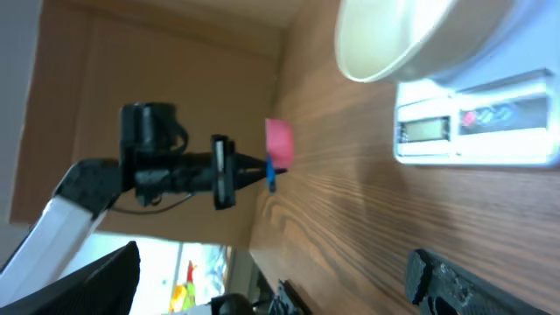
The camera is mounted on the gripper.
1. If you covered the half of the photo that doesn't show the white bowl at x=405, y=38, which half would stay visible, right or left?
a) right
b) left
a
2. Suppose a half-photo thumbnail must include the part of the scale at x=477, y=114. Which half, right or left, should it show?
a) left
b) right
b
3. To centre the white bowl at x=405, y=38, which direction would be productive to pan, left or right?
a) right
b) left
a
